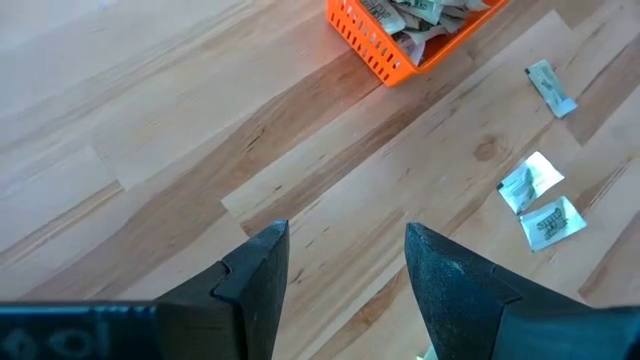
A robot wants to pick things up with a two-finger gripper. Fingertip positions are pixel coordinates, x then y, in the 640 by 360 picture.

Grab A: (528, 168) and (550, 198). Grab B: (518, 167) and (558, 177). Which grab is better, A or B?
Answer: B

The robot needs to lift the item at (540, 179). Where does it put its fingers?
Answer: [[518, 197], [559, 166]]

